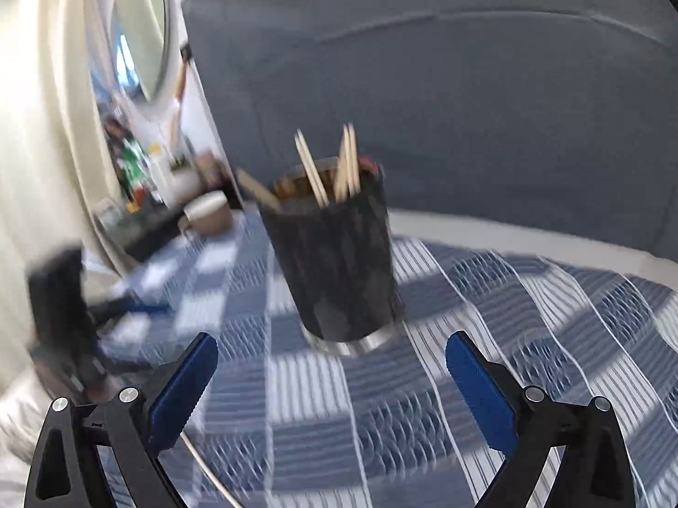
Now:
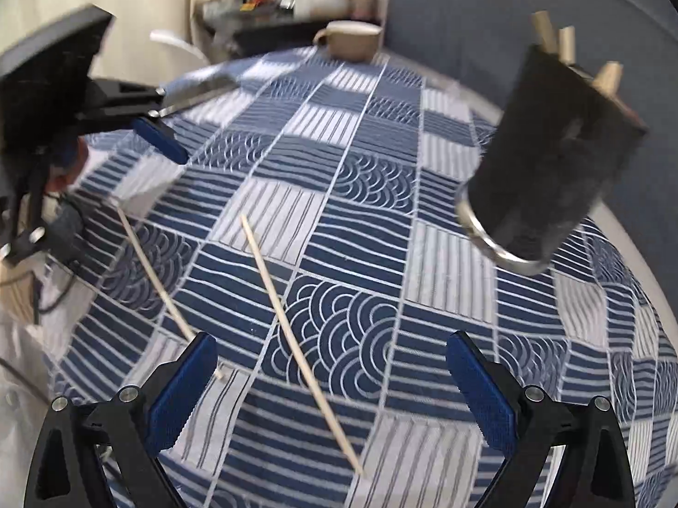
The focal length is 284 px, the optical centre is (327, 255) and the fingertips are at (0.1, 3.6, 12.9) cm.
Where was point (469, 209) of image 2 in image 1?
[305, 328]
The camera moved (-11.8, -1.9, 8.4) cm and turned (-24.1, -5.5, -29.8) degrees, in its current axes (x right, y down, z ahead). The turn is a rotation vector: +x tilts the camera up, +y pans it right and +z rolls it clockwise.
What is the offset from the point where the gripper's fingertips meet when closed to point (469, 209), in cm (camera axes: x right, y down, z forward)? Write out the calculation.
Same point in image 1: (305, 328)
Lens distortion: too large to triangulate
Depth by eye ≈ 21.6 cm
Right of the camera ≈ 11.9 cm
Down from the camera ≈ -3.9 cm
Offset = (right, down, depth) - fingertips = (11.9, -3.9, 21.6) - (0.1, 3.6, 12.9) = (11.8, -7.5, 8.7) cm
Is that point where the fingertips would close? no
